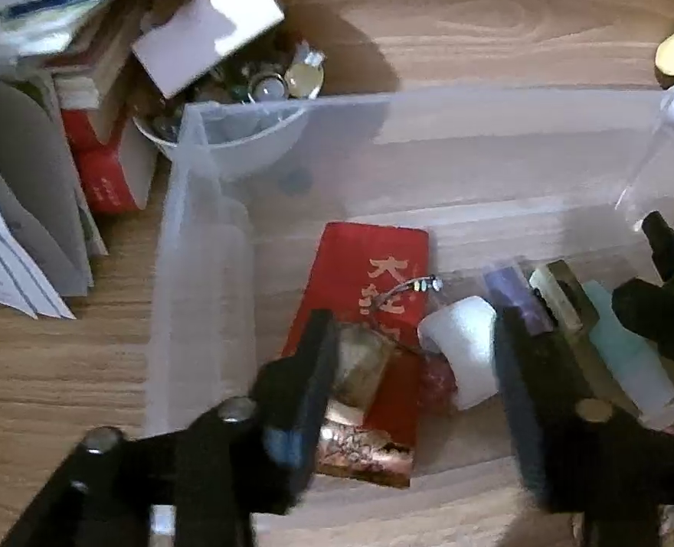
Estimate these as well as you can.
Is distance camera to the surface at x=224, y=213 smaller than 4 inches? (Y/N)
N
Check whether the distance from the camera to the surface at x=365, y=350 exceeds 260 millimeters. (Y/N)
N
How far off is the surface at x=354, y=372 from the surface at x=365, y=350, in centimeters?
1.2 centimeters
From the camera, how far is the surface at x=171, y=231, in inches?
5.9 inches
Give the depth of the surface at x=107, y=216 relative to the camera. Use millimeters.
259 millimeters
